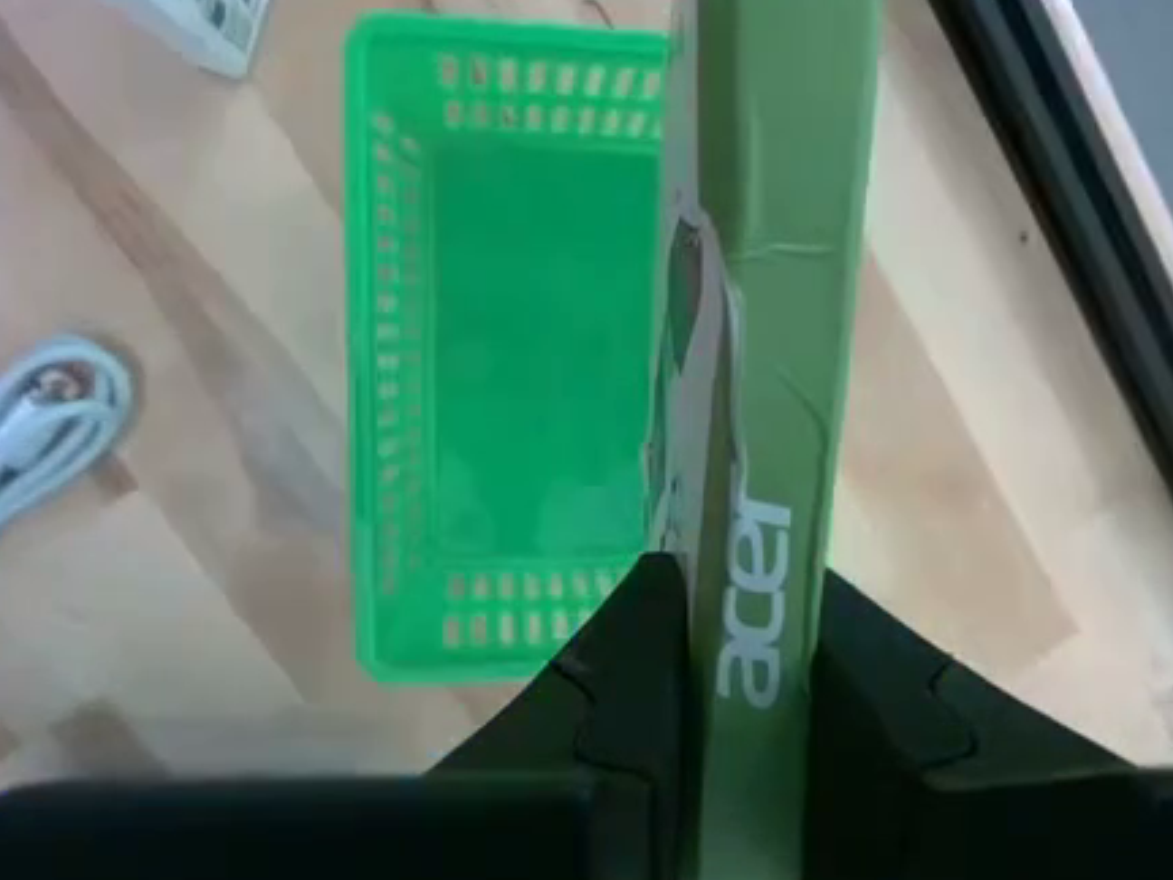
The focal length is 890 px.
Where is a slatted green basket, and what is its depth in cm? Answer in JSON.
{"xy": [506, 115], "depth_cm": 23.0}
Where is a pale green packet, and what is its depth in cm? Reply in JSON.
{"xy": [777, 28], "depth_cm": 6.5}
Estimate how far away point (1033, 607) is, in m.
0.299
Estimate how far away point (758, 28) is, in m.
0.065
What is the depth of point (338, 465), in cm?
25.6
